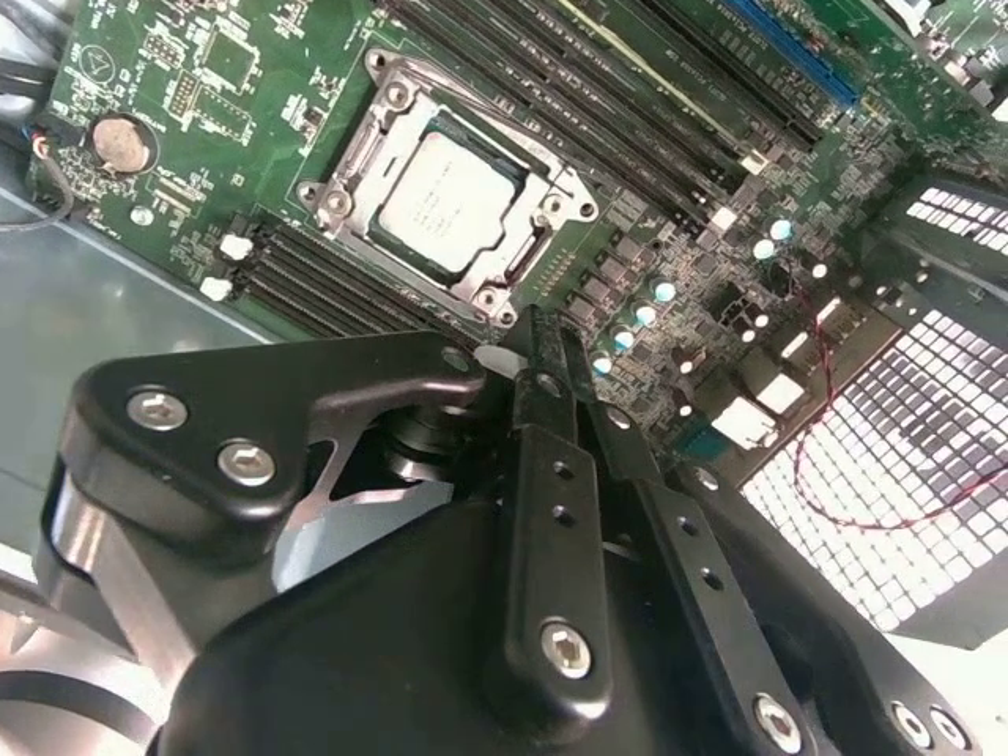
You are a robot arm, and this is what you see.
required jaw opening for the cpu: 0.044 m.
